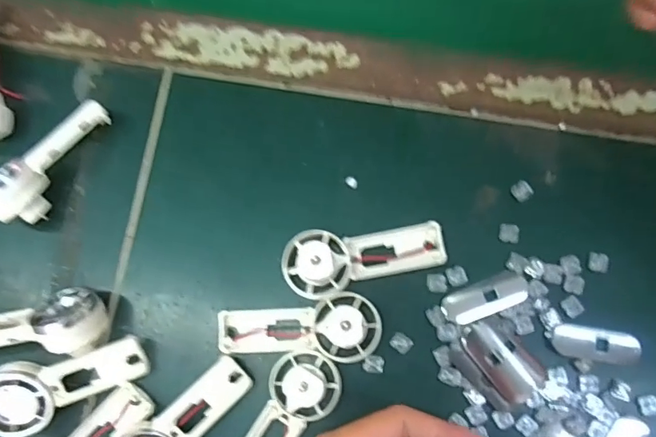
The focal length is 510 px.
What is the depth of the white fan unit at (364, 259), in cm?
29.5
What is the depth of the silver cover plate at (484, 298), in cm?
29.8
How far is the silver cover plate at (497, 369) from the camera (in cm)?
29.4
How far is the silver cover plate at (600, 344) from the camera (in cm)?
29.1
